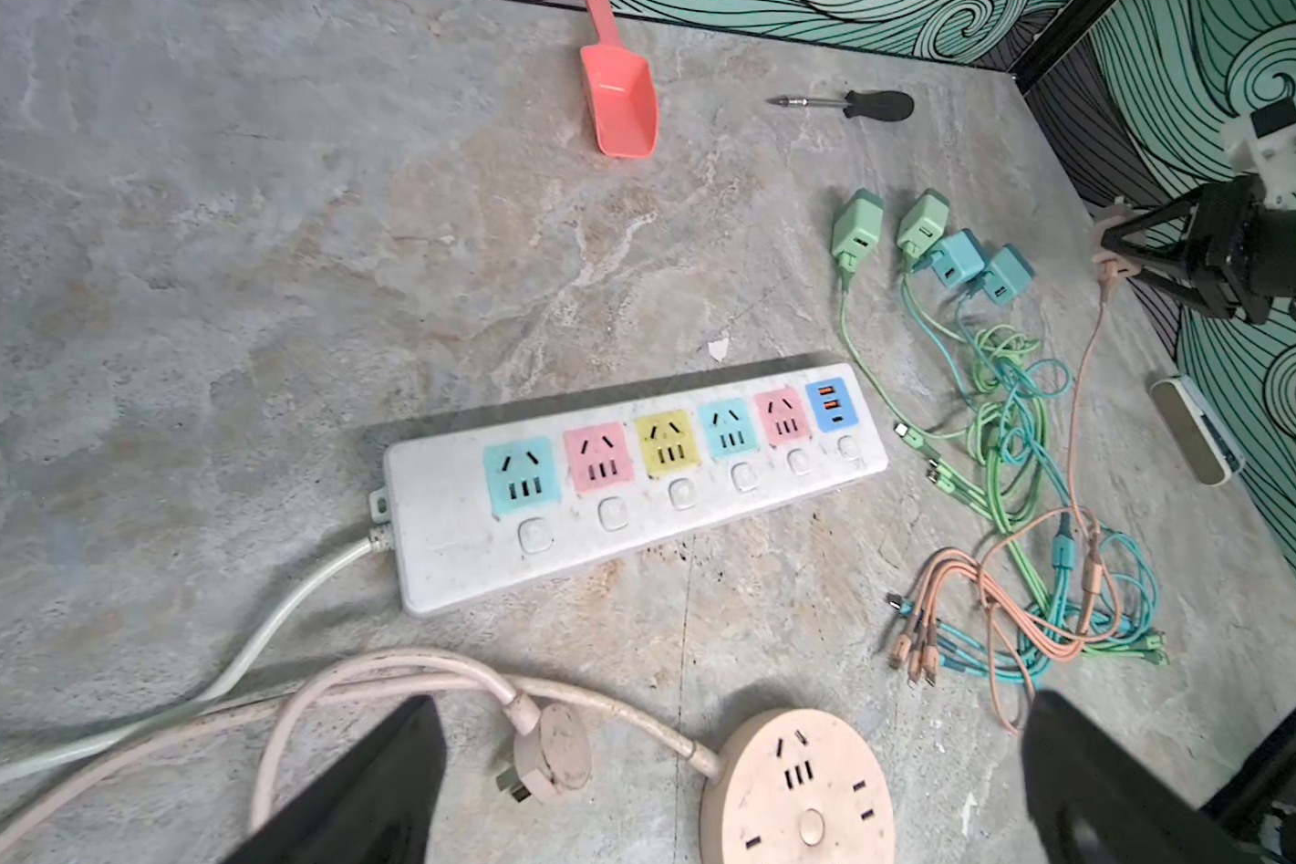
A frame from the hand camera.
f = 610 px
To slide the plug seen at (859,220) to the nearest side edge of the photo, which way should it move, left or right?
Right
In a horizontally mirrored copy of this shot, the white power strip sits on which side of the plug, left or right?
Right
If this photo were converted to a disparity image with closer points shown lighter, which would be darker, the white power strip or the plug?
The plug
